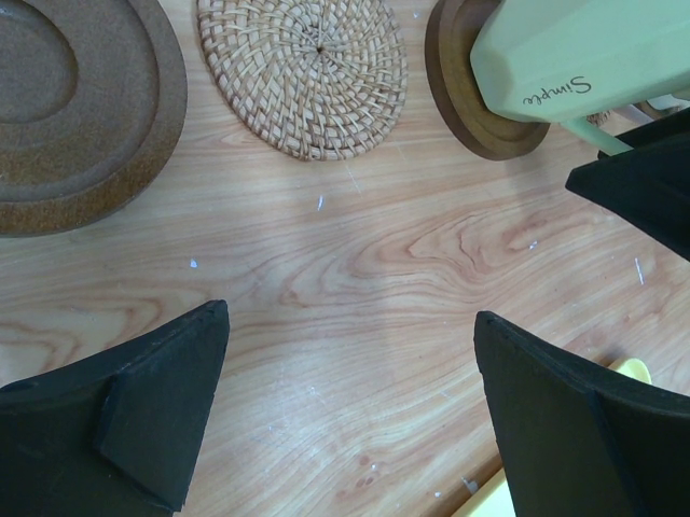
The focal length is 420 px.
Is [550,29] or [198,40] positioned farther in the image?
[550,29]

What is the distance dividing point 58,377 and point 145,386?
0.054 feet

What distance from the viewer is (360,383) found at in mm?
209

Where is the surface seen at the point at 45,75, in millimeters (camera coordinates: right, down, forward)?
(-100, -61, 136)

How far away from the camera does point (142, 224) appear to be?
0.516 ft

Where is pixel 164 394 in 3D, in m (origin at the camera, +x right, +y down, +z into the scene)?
(-0.045, 0.032, 0.100)

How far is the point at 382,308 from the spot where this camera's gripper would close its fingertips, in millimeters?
69

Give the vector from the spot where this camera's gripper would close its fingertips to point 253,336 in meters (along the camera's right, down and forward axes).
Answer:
(-0.041, 0.013, 0.030)

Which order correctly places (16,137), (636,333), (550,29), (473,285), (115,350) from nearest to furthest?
(115,350)
(16,137)
(550,29)
(473,285)
(636,333)

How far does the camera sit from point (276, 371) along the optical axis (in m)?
0.18

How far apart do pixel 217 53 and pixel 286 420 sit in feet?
0.52

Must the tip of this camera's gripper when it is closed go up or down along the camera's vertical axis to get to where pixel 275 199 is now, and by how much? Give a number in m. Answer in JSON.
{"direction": "up", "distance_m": 0.046}

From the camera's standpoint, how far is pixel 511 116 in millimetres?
246

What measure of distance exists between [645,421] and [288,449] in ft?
0.51

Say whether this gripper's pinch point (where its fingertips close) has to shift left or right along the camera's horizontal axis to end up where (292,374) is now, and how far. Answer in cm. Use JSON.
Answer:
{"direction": "left", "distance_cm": 2.6}

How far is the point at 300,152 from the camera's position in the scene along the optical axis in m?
0.19

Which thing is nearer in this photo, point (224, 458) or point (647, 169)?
point (224, 458)

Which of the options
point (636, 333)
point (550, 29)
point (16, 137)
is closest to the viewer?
point (16, 137)

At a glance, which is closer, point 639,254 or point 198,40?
point 198,40

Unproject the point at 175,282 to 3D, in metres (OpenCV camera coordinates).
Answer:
(-0.069, 0.008, 0.163)

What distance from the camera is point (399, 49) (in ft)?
0.72

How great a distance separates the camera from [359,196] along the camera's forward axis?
0.692ft

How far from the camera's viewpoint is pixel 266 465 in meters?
0.18

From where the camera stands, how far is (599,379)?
0.278ft

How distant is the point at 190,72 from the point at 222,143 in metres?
0.03

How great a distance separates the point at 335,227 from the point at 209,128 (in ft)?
0.23

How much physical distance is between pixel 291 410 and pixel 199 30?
165 mm
